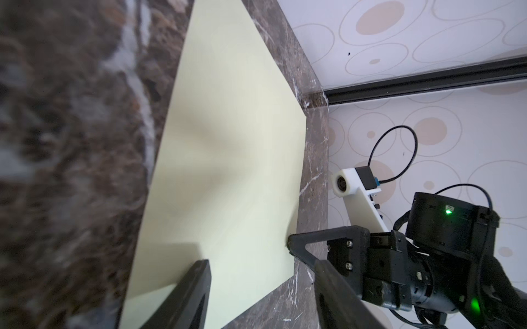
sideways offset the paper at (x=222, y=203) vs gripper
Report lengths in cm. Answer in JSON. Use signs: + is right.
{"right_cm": -2.4}
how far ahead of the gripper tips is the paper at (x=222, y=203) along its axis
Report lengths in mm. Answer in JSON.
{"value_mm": 28}
